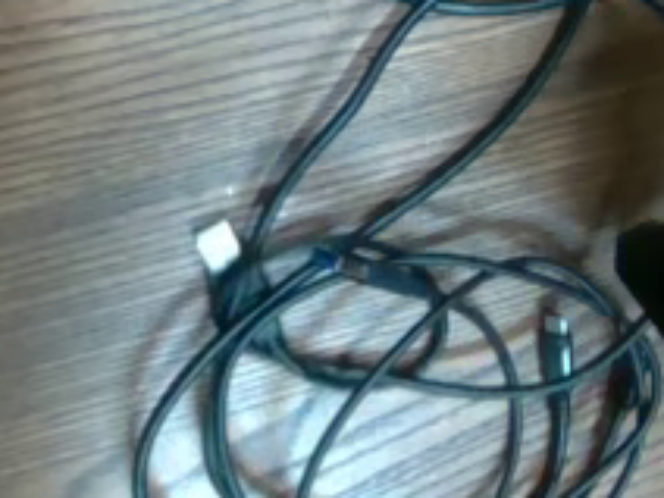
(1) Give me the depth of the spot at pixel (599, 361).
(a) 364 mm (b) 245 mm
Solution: a
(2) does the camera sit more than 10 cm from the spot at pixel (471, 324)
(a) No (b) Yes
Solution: b
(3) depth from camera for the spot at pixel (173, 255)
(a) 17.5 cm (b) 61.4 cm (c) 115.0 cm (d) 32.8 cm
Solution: d
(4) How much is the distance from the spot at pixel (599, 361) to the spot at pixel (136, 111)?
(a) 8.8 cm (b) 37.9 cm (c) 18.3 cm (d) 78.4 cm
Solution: c
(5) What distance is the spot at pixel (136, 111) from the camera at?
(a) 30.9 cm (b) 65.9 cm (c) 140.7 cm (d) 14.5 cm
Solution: a
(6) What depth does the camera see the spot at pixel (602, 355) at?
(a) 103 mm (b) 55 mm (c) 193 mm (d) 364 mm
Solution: d
